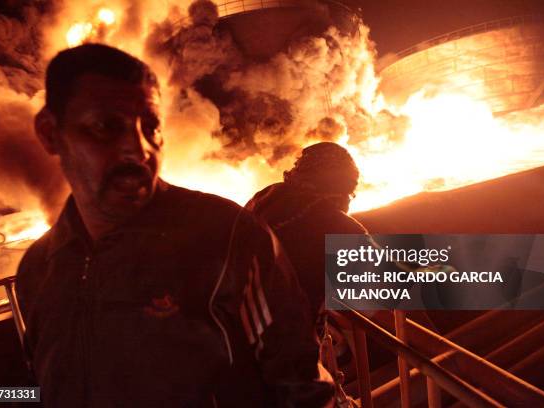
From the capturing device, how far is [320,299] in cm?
217

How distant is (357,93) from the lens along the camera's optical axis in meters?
13.4

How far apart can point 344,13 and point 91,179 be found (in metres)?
14.3

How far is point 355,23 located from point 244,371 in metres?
14.9

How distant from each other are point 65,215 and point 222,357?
90 centimetres

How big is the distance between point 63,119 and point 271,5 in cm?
1203

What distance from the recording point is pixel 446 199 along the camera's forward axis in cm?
539

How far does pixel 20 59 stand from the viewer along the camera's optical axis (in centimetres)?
627

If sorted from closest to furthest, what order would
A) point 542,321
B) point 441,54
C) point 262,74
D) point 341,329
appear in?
point 341,329 < point 542,321 < point 262,74 < point 441,54

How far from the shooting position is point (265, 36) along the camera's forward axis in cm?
1151

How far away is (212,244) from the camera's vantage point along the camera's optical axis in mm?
1204

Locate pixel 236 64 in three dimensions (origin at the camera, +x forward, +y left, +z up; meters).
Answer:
(11.22, 1.25, 4.89)

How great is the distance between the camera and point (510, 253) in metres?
5.16

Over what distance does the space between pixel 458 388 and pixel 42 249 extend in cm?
195

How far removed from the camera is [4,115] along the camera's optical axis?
18.7 ft

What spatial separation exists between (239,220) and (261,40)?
1186cm

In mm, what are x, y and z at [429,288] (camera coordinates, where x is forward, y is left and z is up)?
(3256, -1596, -856)

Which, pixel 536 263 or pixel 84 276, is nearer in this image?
pixel 84 276

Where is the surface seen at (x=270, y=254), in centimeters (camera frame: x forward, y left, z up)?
(121, 1, -19)

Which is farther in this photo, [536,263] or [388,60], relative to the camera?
[388,60]

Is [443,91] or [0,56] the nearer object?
[0,56]

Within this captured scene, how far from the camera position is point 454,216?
215 inches

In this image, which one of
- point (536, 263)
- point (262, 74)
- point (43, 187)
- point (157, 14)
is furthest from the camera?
point (262, 74)
